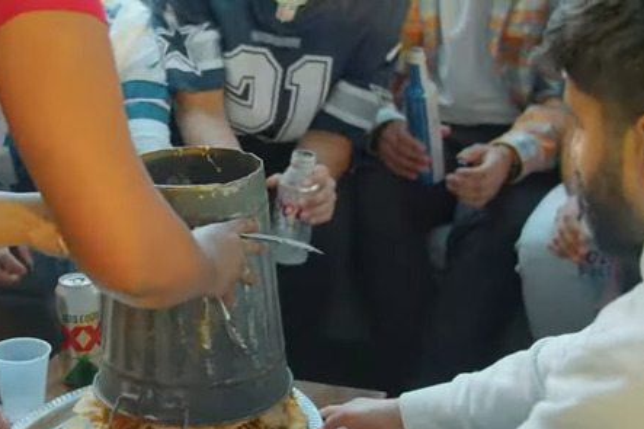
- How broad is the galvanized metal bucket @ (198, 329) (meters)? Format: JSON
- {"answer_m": 0.228}
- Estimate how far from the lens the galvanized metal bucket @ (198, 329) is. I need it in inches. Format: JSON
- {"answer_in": 94.7}
